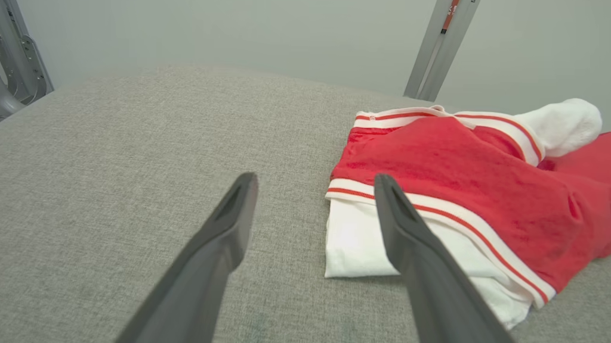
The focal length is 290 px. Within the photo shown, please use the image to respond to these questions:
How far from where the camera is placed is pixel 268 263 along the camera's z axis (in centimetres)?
17.7

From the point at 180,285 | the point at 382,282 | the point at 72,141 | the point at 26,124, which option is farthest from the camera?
the point at 26,124

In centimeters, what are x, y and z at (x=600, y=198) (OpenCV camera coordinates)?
(19.2, 1.8, 18.0)

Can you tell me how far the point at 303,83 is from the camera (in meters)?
0.387

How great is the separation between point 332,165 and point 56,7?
830mm

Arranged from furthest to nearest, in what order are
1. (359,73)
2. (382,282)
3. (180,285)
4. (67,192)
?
(359,73) > (67,192) > (382,282) > (180,285)

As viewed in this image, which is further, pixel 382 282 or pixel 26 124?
pixel 26 124

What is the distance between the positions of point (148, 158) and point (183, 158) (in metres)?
0.027

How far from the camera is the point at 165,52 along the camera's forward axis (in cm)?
70.3

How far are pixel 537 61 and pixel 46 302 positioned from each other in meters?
0.843

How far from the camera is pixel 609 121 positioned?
666 millimetres

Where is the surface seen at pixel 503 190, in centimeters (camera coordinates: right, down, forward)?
(12.4, 1.2, 17.8)

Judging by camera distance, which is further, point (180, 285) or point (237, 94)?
point (237, 94)

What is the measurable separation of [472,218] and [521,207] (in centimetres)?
3.1

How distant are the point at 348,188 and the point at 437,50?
0.570 m

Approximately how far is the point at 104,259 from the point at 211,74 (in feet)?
0.901

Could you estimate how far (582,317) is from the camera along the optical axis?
0.172 meters

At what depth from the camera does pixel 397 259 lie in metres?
0.085

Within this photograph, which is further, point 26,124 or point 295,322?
point 26,124

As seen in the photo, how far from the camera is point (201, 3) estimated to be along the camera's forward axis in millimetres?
624

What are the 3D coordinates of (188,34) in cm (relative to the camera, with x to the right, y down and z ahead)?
(-27.4, -32.3, 66.9)

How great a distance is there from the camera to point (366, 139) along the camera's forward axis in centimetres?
22.7

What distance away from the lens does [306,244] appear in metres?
0.188
